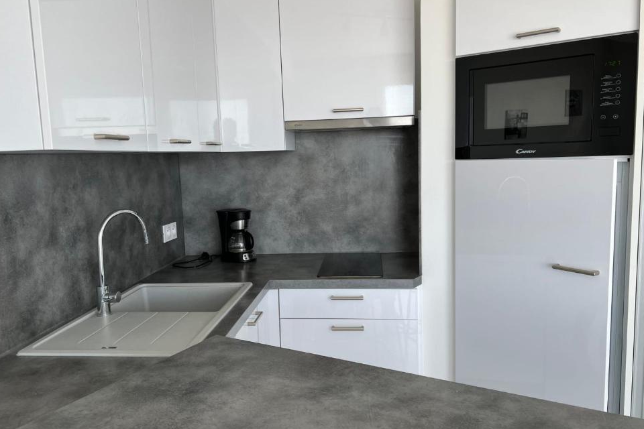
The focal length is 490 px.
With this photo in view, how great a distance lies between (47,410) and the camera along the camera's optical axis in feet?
3.78

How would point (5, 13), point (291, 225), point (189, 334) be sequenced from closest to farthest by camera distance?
point (5, 13) → point (189, 334) → point (291, 225)

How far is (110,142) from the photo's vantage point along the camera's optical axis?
1431 mm

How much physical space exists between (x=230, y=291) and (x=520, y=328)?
50.3 inches

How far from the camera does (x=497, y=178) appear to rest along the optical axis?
207 centimetres

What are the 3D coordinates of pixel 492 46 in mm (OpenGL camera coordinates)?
(698, 690, -2038)

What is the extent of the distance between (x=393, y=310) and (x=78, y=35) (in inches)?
66.9

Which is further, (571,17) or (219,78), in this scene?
(219,78)

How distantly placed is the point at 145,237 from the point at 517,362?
162cm

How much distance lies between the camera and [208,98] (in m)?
2.37

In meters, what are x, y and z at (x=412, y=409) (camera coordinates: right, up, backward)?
(0.10, -0.21, -0.53)

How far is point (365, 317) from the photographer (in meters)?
2.35

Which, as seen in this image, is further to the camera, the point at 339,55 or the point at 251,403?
the point at 339,55

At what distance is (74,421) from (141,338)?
1151mm

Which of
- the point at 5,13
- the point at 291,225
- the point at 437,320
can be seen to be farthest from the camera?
the point at 291,225

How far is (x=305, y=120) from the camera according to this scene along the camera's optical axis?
2497 mm

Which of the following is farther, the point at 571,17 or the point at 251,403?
the point at 571,17

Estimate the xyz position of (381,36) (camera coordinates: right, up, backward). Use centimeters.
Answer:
(29, 87, -240)

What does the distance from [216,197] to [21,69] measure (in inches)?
73.8

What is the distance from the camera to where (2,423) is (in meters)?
1.08

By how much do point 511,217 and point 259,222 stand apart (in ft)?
4.90

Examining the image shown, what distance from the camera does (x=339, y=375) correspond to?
2.04 feet

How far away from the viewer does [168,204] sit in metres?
2.84
